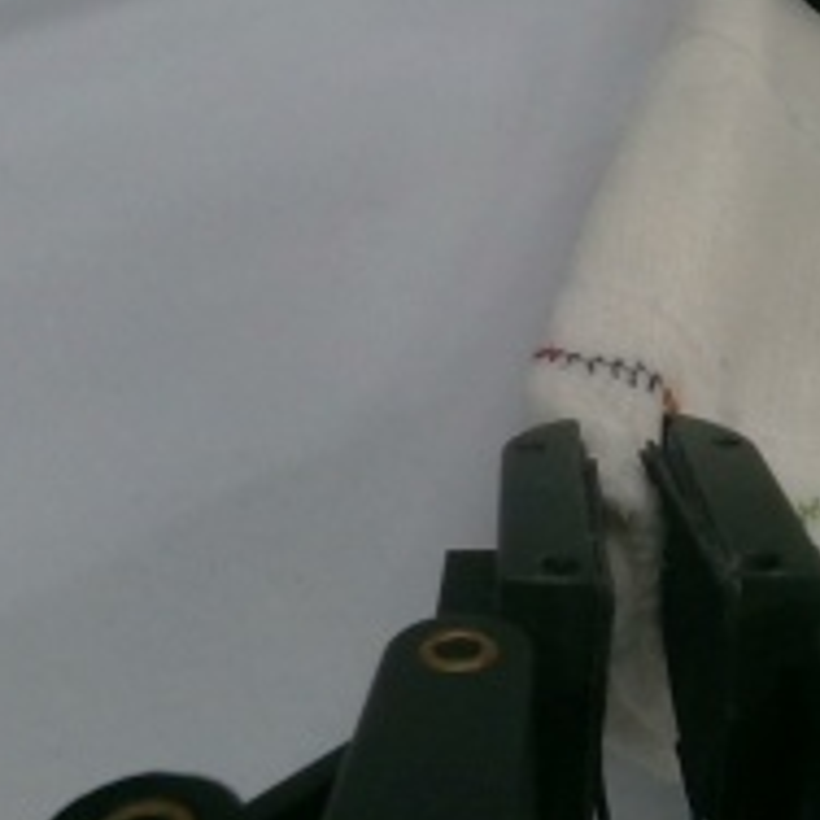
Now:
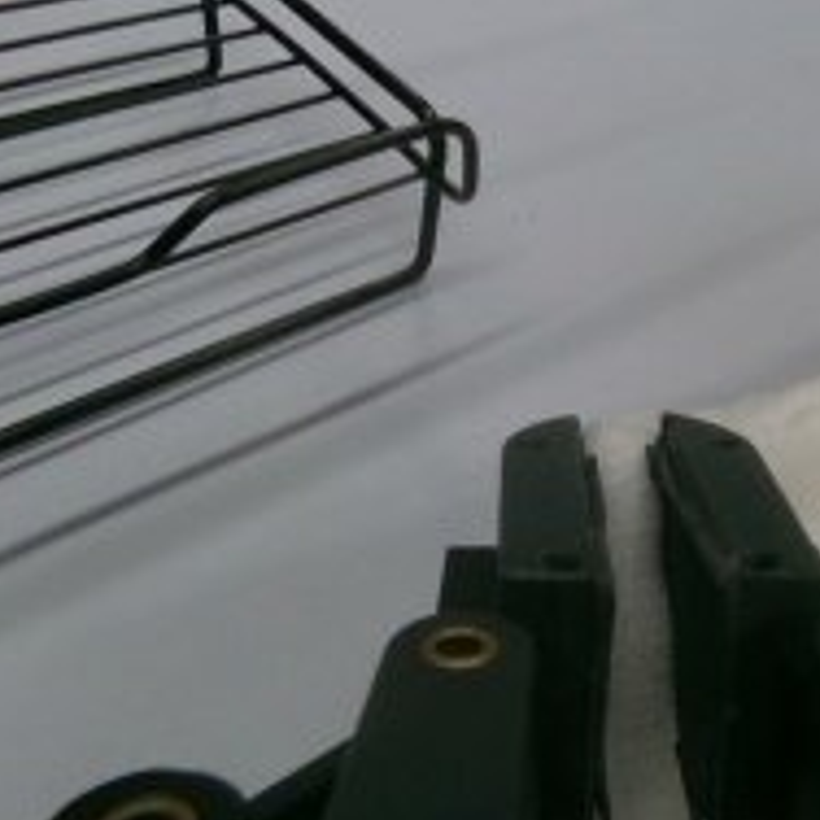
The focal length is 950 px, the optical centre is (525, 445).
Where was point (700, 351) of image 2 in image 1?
out of view
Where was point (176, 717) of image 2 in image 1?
[172, 120]
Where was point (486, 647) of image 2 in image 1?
on the gripper
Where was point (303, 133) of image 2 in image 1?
out of view
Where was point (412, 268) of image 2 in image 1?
out of view
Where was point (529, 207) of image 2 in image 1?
out of view
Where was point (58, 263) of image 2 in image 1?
out of view
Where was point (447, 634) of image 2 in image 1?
on the gripper
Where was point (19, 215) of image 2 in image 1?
out of view
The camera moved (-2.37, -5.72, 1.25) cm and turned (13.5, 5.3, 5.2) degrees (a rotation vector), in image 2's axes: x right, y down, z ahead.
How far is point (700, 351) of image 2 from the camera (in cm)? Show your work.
Match in image 1: out of view, so can't triangulate
Estimated depth ≈ 23.7 cm
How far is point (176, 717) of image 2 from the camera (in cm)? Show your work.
Match in image 1: (172, 120)
Lens distortion: small
Corrected for the turn = (172, 120) rotated by (-13.5, -5.3, -5.2) degrees = (69, 384)
Shift in y = 384 - 717 = -333 px
Pixels from centre = 384 - 445 = -61 px
Depth = (focal length × move down - pixels from centre × move ahead) / shift = (950 × (-5.72) - (-61) × 1.25) / (-333) = (-5434 - (-76.25)) / (-333) = -5357.75 / (-333) = 16.1 cm
